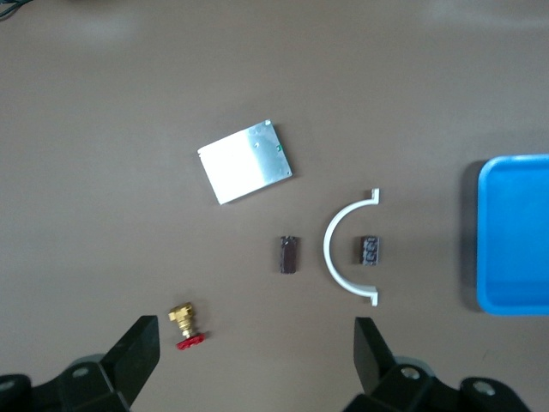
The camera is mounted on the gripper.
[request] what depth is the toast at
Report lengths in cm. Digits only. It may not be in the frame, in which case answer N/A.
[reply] N/A
